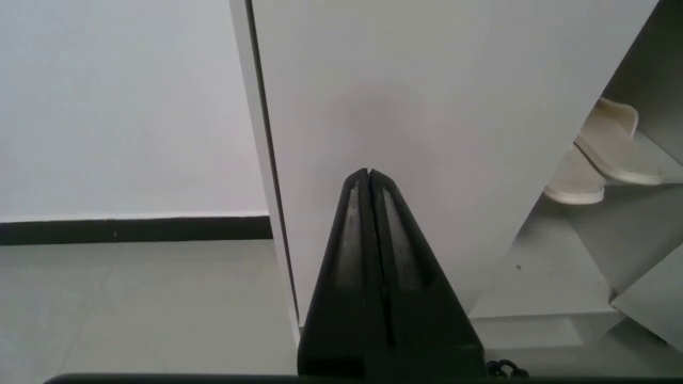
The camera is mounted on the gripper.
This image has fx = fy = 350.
For this image, determine the depth of the white slippers at [603, 159].
Roughly 0.41 meters from the viewpoint.
Is the spot at pixel [514, 362] less than 1.2 meters away from where the picture was taken? Answer yes or no.
Yes.
Is the camera more than 0.3 meters away from the spot at pixel [240, 146]? Answer yes or no.
Yes.
At what distance from the camera does the spot at pixel [228, 332] appear?
The spot at pixel [228, 332] sits about 0.63 meters away.
Compare the spot at pixel [253, 175] with the spot at pixel [258, 60]: which one is closer to the camera?
That would be the spot at pixel [258, 60].
